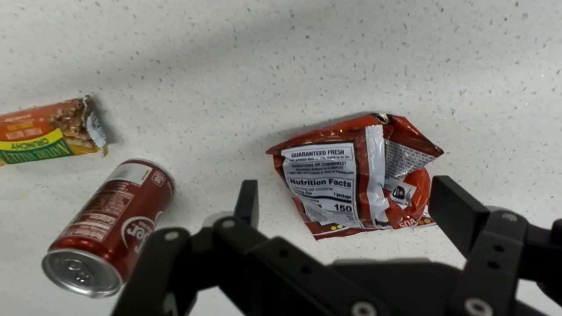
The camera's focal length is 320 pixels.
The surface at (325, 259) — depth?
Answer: The depth is 0.354 meters.
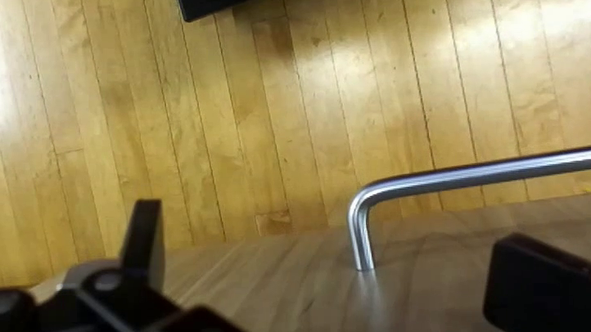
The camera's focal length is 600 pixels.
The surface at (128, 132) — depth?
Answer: The depth is 0.985 meters.
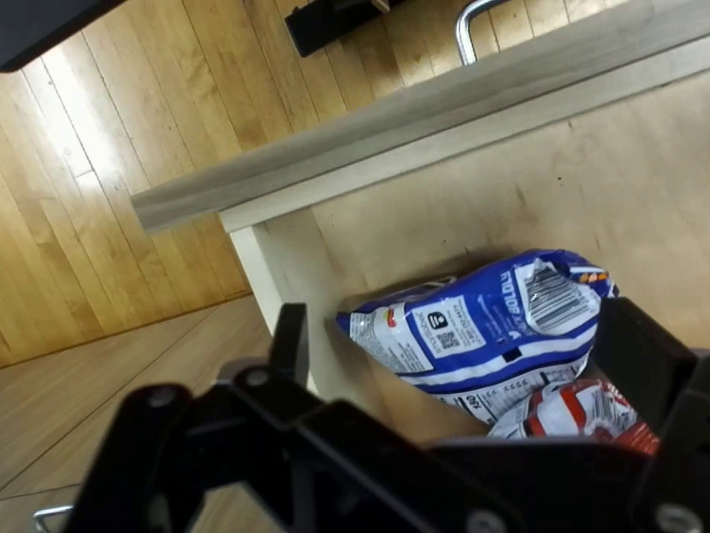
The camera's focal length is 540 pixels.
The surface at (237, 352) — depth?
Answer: The depth is 0.772 meters.
